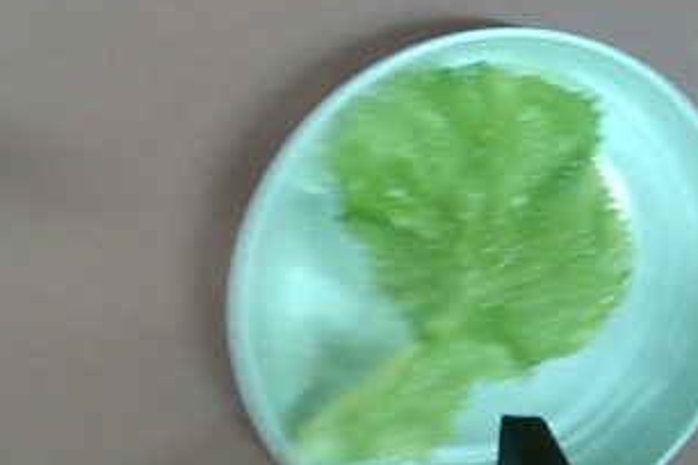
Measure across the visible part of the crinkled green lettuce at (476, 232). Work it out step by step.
Actual span ~ 13.5 cm
Edges: (455, 420), (495, 67)
Apparent span = sqrt((495 - 455)**2 + (420 - 67)**2) = 355 px
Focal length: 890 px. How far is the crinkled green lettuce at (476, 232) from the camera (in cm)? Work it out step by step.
Depth = focal length * actual span / apparent span = 890 * 13.5 / 355 = 33.8 cm
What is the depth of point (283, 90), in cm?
32.7
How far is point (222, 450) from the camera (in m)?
0.341
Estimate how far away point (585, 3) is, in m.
0.339
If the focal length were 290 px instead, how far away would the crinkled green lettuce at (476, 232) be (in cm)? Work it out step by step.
Depth = focal length * actual span / apparent span = 290 * 13.5 / 355 = 11.0 cm
